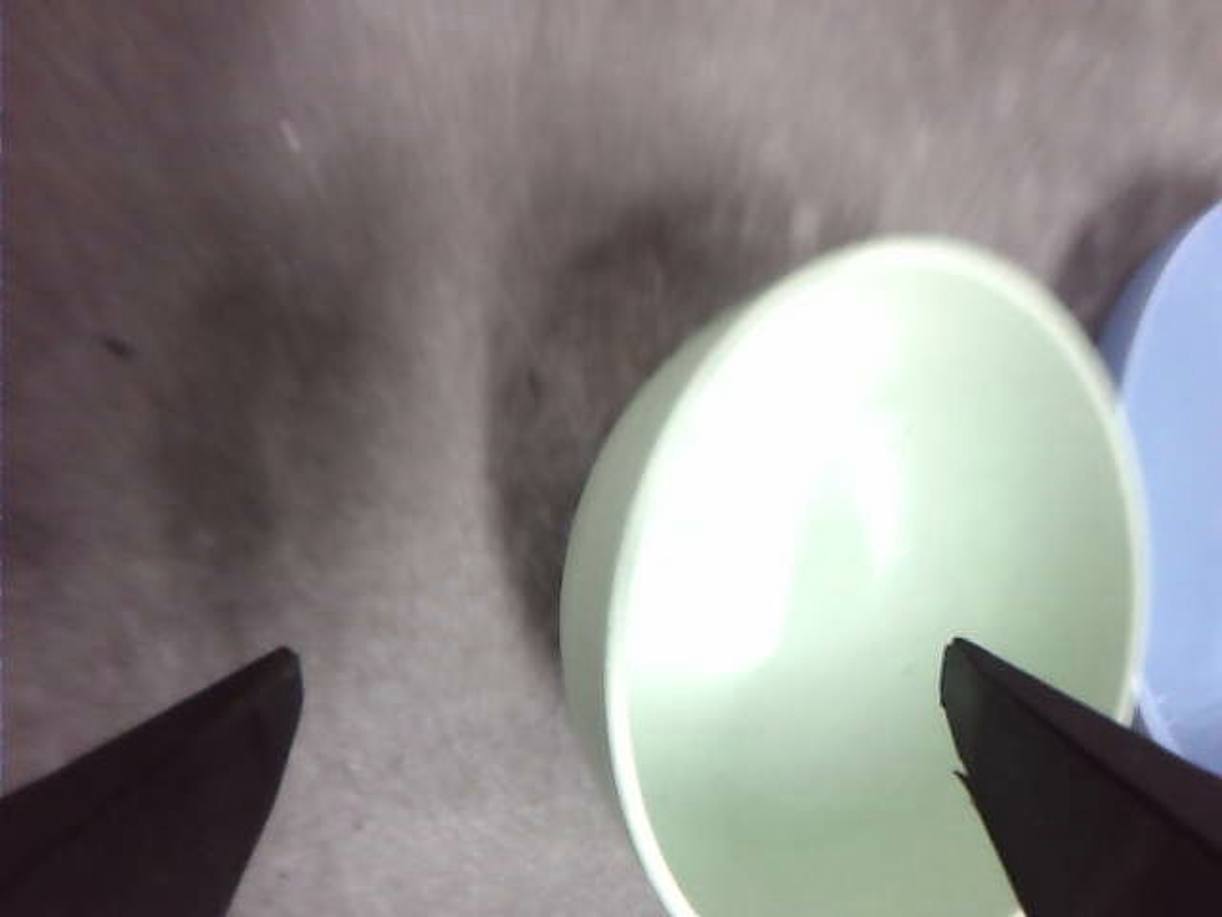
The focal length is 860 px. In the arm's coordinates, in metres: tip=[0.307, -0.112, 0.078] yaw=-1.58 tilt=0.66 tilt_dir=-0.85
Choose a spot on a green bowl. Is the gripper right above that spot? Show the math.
Green bowl: pixel (875, 469)
Going straight down, the gripper lands at: (612, 661)
Gap right in the picture ~ 0.095 m
Gap up in the picture ~ 0.033 m
Picture right, in the arm's axes = (cos(yaw), sin(yaw)) = (cos(-1.58), sin(-1.58)) = (-0.009, -1.000)
Picture up, in the arm's axes = (-sin(yaw), cos(yaw)) = (1.000, -0.009)
Move = gap right * picture right + gap up * picture up = 0.095 * (-0.009, -1.000) + 0.033 * (1.000, -0.009) = (0.032, -0.095) m
Goal = tip + move = (0.307, -0.112) + (0.032, -0.095) = (0.339, -0.207) m
Length of the move = sqrt(0.032**2 + (-0.095)**2) = 0.100 m
Lined up (within 0.02 m)? 0.100 >= 0.02, so no
